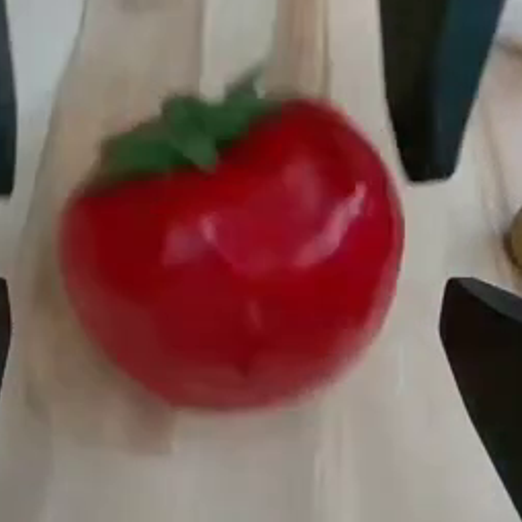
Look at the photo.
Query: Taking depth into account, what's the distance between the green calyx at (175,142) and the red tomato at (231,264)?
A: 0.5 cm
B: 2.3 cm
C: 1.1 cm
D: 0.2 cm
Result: B
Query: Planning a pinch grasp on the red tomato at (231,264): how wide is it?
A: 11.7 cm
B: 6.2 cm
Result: B
